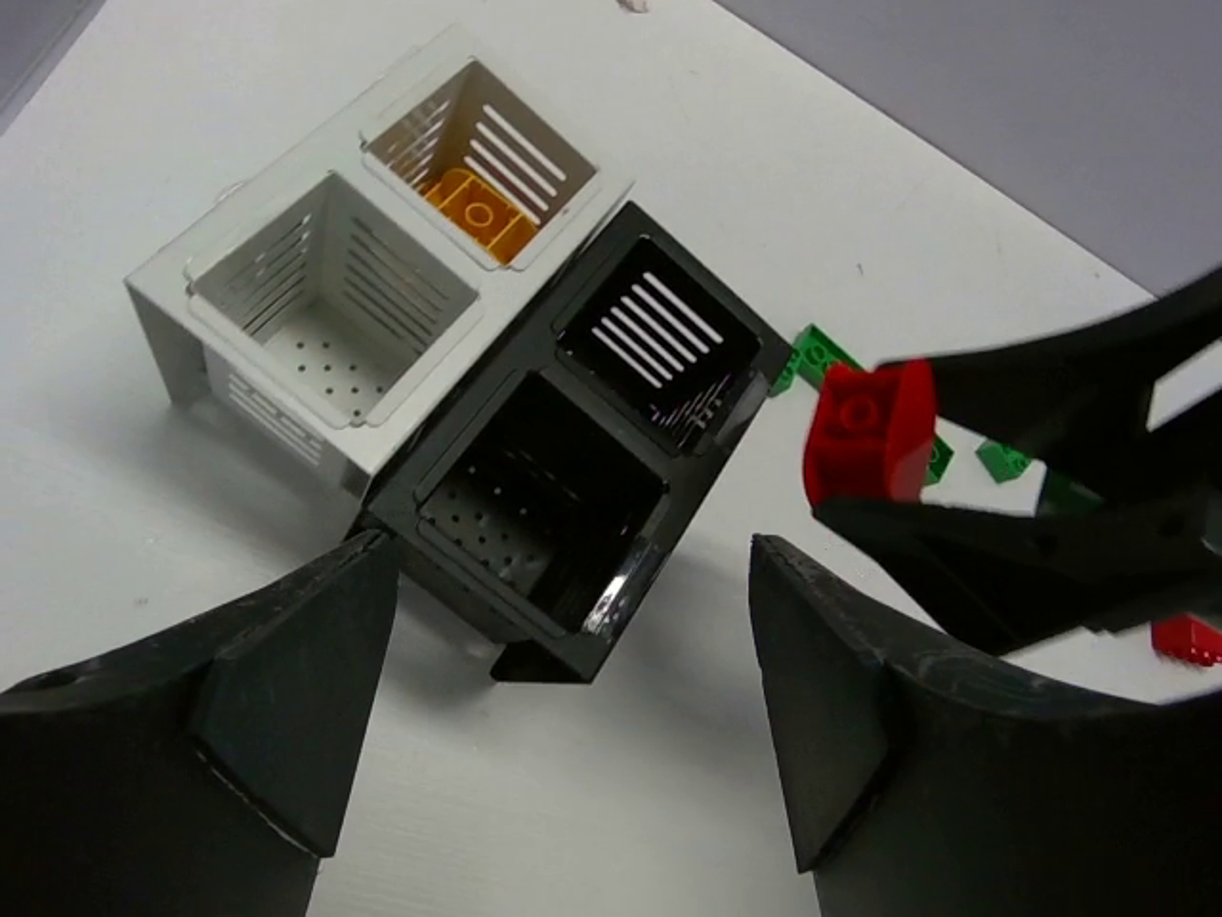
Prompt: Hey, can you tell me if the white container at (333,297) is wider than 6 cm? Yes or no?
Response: yes

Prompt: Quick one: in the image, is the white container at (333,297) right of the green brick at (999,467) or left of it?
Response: left

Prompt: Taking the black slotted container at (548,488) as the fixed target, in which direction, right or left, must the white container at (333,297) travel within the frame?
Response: right

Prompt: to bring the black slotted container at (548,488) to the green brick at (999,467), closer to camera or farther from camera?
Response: farther

